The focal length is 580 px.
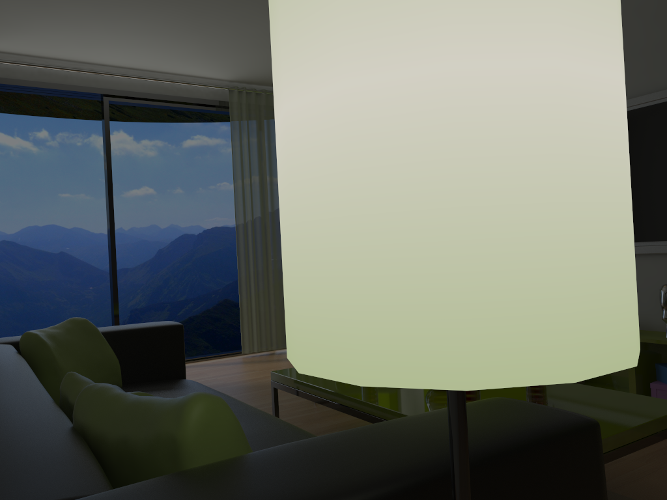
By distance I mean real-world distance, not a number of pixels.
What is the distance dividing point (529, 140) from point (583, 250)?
78 millimetres

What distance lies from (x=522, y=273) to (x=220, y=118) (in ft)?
38.3

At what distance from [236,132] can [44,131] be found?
257 inches

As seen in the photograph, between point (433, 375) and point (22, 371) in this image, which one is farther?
point (22, 371)

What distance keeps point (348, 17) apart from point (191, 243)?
37.2 feet

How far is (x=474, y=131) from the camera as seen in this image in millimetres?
352

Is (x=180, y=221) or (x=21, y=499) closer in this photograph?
(x=21, y=499)

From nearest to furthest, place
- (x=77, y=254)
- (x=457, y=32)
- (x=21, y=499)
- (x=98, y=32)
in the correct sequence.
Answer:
1. (x=457, y=32)
2. (x=21, y=499)
3. (x=98, y=32)
4. (x=77, y=254)

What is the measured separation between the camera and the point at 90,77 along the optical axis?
16.3 feet

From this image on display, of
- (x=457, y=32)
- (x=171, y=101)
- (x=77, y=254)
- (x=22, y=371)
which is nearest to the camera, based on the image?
(x=457, y=32)

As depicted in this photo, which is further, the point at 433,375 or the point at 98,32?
the point at 98,32

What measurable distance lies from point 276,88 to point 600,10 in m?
0.24

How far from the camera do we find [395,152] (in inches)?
14.4

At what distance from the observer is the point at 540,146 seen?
14.0 inches

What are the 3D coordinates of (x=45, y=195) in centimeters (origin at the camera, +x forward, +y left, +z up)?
(1036, 516, 98)

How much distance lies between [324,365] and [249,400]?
3564 mm

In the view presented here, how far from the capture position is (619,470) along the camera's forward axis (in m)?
2.34

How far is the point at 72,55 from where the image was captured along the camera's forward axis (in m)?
4.61

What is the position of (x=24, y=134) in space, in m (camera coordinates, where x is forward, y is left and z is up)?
(10.20, 5.46, 2.04)

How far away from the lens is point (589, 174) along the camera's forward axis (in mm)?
371

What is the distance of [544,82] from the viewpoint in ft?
1.17

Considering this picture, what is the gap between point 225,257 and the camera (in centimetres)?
1147

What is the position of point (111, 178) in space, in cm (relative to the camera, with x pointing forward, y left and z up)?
(507, 195, 63)
